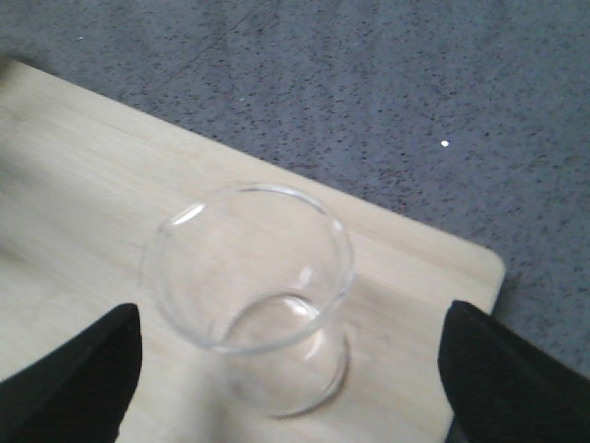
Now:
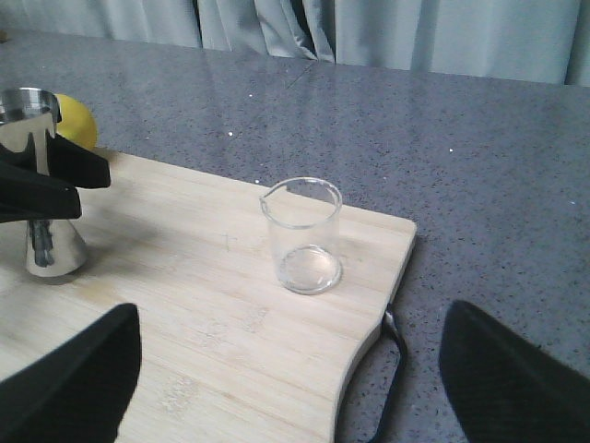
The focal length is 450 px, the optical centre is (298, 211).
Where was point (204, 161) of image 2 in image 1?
[155, 84]
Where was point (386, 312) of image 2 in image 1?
out of view
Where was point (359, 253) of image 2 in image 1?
[388, 322]
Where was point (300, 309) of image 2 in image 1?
out of view
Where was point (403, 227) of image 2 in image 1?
[478, 269]
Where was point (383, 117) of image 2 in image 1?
[449, 29]
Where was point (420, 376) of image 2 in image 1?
out of view
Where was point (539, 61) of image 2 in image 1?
out of view
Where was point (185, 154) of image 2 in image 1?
[129, 70]
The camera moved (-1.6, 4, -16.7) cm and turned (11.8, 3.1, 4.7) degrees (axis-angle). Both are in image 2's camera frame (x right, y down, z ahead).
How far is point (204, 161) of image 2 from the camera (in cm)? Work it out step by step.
Match in image 1: (155, 84)
Lens distortion: small
Corrected for the turn = (155, 84) rotated by (-11.8, -3.1, -4.7) degrees = (127, 191)
Disparity in x = 127 - 204 = -77 px
Pixels from centre = 127 - 298 = -171 px
Depth = (focal length · move right - pixels from centre · move ahead) / disparity = (450 · (-1.6) - (-171) · (-16.7)) / (-77) = (-720 - 2855.7) / (-77) = -3575.7 / (-77) = 46.4 cm
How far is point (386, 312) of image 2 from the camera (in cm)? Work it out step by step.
Match in image 1: out of view, so can't triangulate
Depth ≈ 28.0 cm
